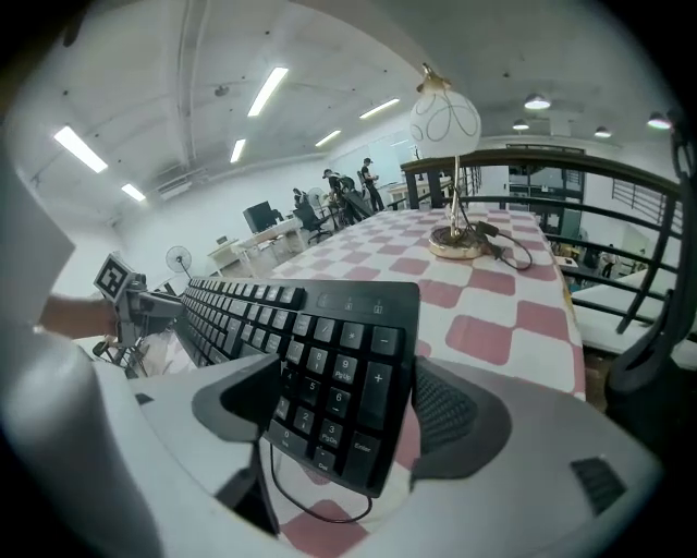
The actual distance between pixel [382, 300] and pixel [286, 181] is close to 6.99 meters.
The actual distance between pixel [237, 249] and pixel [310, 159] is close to 5.53 meters.
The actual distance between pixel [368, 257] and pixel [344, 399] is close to 0.41 meters.
